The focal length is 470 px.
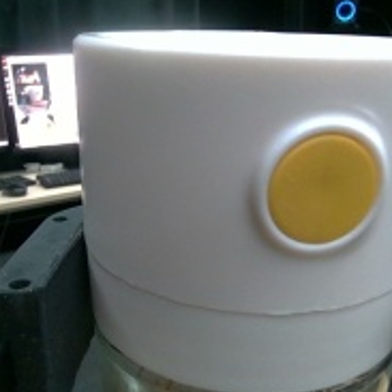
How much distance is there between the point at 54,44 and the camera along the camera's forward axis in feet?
5.979

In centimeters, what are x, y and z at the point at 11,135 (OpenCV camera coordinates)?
(-64.1, -20.8, 162.0)

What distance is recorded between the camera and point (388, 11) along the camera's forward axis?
1275mm

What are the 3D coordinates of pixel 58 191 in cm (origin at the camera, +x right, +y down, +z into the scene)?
(-41.0, -1.2, 139.3)

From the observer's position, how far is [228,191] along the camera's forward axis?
0.053 metres

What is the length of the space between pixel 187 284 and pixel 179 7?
91.24 inches

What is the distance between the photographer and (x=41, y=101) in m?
1.646

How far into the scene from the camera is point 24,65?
5.231ft

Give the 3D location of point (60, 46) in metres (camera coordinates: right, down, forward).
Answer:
(-0.530, -0.589, 1.841)

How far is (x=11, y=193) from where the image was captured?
135.0 centimetres

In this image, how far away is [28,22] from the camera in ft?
5.746

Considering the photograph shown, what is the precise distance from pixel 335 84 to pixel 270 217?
16 millimetres

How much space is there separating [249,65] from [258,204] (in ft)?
0.050

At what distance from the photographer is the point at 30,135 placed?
164.2 cm

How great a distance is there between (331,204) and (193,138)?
0.057ft

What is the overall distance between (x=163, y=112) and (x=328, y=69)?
0.018m

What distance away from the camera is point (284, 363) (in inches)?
2.35
